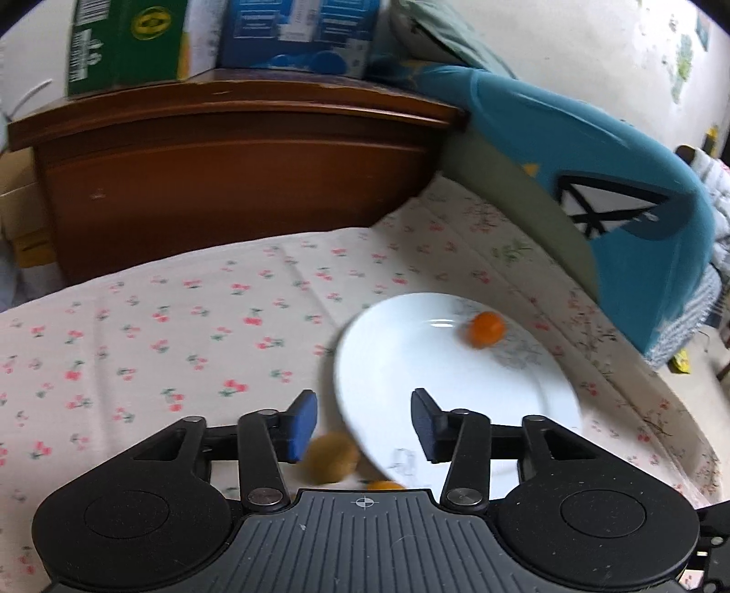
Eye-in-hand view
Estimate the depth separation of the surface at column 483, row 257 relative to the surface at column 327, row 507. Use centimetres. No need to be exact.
28 cm, approximately.

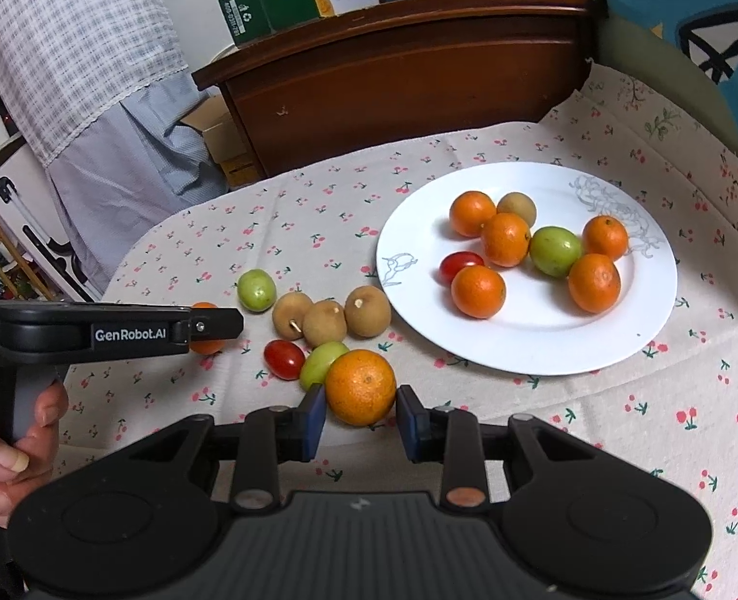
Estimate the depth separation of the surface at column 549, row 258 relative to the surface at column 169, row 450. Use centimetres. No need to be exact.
12 cm, approximately.

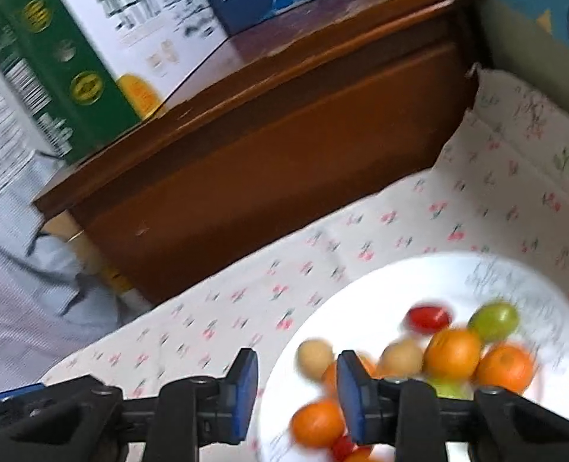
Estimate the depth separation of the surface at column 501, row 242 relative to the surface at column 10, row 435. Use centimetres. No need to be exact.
24 cm, approximately.

